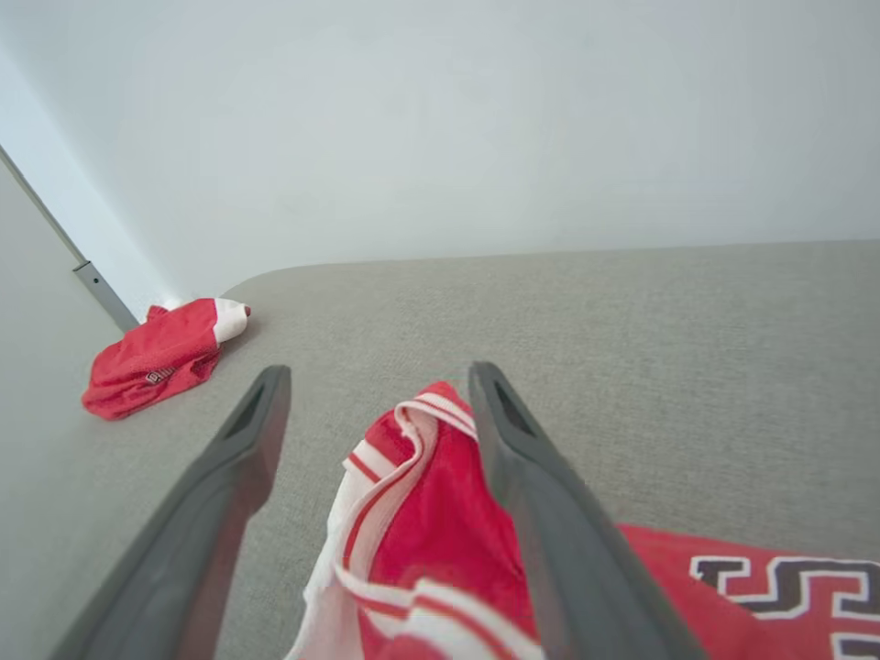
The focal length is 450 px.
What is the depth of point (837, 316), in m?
0.253
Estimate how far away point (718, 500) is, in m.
0.194
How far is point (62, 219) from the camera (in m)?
1.023
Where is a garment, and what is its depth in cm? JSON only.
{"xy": [163, 358], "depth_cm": 43.2}
